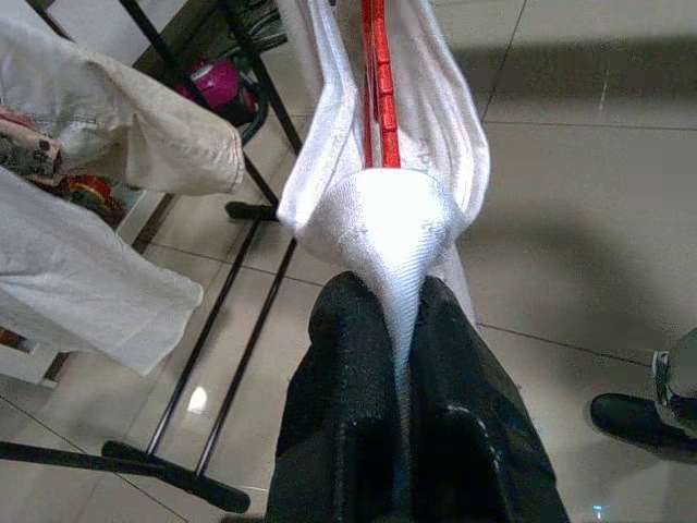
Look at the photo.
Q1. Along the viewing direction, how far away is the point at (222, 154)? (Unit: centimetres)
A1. 65.4

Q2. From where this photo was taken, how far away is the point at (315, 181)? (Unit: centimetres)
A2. 11.6

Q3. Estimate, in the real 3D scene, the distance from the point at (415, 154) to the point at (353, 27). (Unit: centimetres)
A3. 4.5

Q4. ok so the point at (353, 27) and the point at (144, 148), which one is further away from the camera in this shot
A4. point at (144, 148)

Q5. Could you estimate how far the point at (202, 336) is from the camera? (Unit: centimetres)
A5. 101.1

